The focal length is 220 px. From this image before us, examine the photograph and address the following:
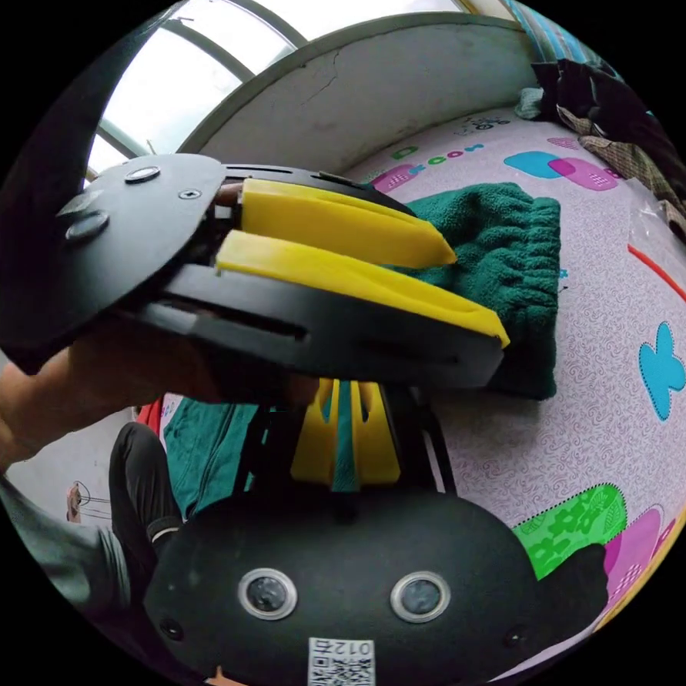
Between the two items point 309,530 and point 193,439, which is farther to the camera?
point 193,439

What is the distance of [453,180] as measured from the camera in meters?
0.304

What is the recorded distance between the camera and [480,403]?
15.9cm

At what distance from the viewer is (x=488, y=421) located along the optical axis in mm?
148

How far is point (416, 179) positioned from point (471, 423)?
459 millimetres

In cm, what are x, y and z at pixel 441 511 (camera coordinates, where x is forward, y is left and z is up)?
(4.2, -2.6, -4.3)

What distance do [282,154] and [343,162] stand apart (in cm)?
20.8

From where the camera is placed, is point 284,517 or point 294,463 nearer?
point 284,517

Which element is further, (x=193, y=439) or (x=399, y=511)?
(x=193, y=439)

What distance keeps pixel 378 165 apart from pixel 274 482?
726 mm

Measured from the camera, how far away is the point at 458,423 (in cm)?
16.2

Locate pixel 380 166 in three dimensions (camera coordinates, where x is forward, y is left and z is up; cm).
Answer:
(49.2, -10.7, 49.9)

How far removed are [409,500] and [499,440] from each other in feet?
0.477

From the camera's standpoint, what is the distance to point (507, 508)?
0.107 meters

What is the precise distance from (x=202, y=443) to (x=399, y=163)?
79.5 cm

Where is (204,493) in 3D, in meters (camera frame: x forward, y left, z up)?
(0.278, 0.244, -0.265)

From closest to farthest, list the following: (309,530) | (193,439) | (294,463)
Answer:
(309,530), (294,463), (193,439)

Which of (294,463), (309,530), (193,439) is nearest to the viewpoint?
(309,530)

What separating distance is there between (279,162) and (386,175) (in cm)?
39.1

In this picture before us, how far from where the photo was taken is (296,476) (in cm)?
5.8

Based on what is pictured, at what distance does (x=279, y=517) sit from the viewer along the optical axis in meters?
0.042

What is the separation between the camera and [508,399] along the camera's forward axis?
0.146 meters

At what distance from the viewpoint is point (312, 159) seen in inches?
22.62
